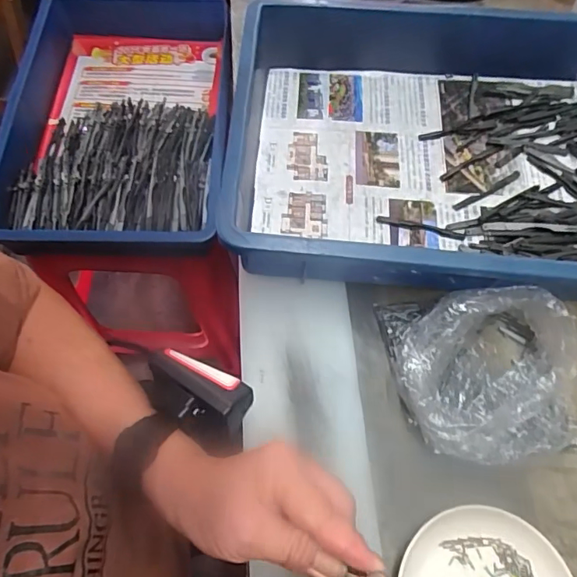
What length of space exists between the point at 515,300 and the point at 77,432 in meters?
0.324

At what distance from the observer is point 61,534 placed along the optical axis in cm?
25.4

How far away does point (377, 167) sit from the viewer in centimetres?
47.6

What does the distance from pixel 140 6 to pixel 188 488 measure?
0.746 m

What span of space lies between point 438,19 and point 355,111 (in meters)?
0.114

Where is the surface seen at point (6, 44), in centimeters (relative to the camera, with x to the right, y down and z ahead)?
(-67.1, -58.0, 113.0)

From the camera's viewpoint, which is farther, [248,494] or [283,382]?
[283,382]

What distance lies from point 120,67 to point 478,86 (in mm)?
539

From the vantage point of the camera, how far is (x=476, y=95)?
518mm

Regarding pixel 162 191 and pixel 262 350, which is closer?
pixel 262 350

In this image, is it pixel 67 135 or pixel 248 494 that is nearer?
pixel 248 494

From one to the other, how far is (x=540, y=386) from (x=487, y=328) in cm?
6.9

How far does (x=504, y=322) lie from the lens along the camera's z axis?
424mm

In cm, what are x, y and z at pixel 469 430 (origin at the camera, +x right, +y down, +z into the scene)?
(13.1, 10.3, 35.9)

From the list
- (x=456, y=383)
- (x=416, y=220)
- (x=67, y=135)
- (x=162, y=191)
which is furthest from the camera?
(x=67, y=135)

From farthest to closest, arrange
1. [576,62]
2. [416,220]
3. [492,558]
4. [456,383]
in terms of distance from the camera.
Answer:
[576,62], [416,220], [456,383], [492,558]

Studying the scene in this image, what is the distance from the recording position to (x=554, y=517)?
1.200 feet

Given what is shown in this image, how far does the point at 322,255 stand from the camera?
1.164ft

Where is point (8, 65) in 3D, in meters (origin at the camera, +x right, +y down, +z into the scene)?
(-0.689, -0.547, 1.167)

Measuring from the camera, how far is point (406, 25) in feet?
1.596

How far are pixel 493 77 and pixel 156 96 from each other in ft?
1.556

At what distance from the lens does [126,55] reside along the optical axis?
76.8 centimetres

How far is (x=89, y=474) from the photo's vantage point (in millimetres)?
285
